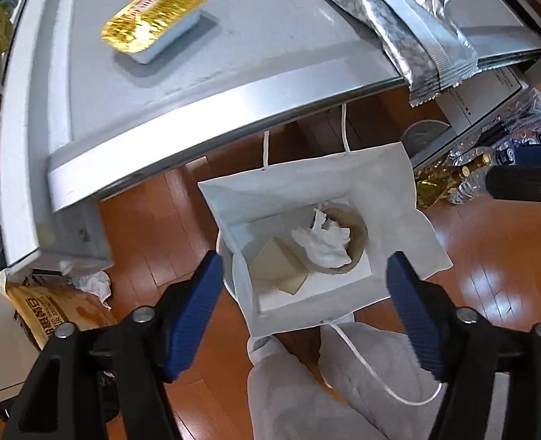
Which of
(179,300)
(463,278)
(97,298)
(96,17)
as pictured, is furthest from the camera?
(463,278)

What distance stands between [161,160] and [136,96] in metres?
0.036

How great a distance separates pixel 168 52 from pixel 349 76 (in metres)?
0.080

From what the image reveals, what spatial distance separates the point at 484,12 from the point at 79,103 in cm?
27.9

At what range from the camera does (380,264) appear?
1.629 ft

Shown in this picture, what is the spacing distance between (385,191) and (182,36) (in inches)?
13.35

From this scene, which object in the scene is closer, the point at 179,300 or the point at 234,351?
the point at 179,300

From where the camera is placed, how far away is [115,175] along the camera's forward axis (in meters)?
0.091

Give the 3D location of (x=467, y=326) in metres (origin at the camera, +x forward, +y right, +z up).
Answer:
(0.067, 0.056, -0.033)

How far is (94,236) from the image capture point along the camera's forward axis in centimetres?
11.5

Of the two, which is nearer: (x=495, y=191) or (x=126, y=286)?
(x=495, y=191)

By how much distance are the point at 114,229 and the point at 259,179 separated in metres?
0.643

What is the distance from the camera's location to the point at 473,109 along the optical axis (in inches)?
10.02

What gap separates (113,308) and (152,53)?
32.67 inches

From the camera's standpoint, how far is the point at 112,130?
10.0 centimetres

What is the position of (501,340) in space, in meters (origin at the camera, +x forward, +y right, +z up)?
(0.060, 0.065, -0.038)

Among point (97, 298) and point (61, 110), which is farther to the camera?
point (97, 298)

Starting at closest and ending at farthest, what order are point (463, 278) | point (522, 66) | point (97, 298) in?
point (522, 66) < point (97, 298) < point (463, 278)

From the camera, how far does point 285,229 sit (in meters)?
0.520

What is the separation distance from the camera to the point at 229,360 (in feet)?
2.434

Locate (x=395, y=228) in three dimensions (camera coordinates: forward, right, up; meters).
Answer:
(0.385, 0.175, -0.015)

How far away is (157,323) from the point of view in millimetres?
80

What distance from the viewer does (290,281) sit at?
0.501 meters
